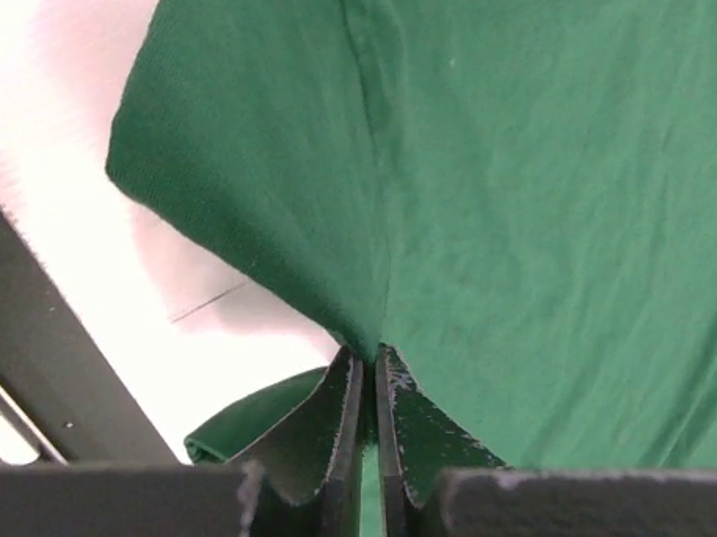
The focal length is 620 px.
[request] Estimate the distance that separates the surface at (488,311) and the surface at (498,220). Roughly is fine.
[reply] 5 cm.
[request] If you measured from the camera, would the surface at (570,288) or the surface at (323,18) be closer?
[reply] The surface at (323,18).
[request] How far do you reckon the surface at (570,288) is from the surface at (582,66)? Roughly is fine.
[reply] 12 cm.
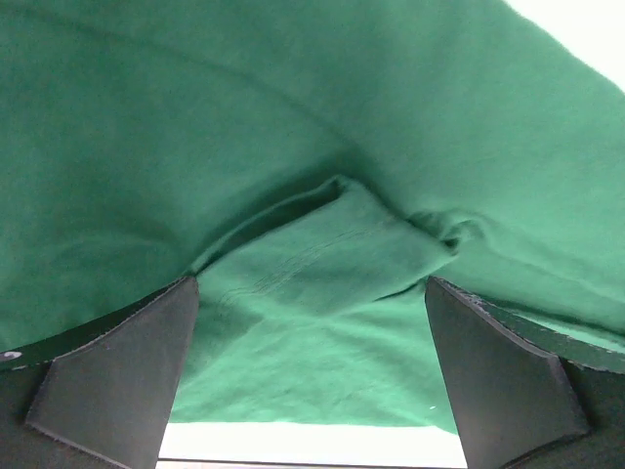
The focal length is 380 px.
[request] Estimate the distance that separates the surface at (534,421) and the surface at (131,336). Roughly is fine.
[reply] 9 cm.
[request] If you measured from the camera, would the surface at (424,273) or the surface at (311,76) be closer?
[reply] The surface at (311,76).
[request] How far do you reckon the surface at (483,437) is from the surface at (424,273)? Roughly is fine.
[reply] 10 cm.
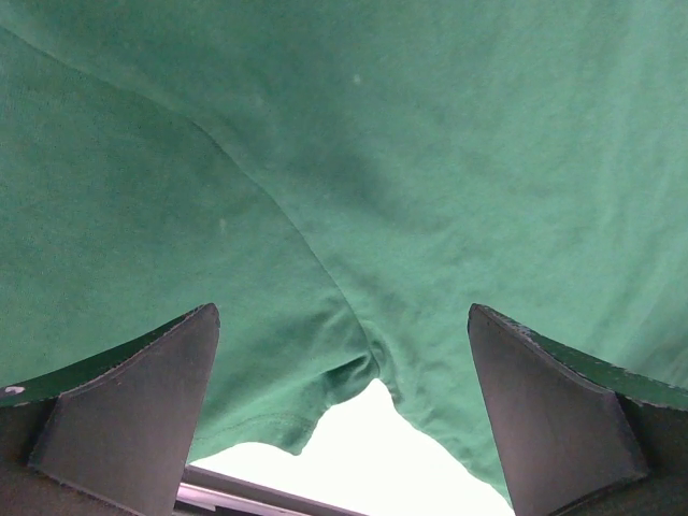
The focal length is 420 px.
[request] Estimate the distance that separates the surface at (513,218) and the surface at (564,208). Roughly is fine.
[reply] 3 cm.
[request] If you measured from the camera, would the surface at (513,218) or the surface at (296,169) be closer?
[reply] The surface at (296,169).
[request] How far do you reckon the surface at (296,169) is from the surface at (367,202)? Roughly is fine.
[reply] 4 cm.
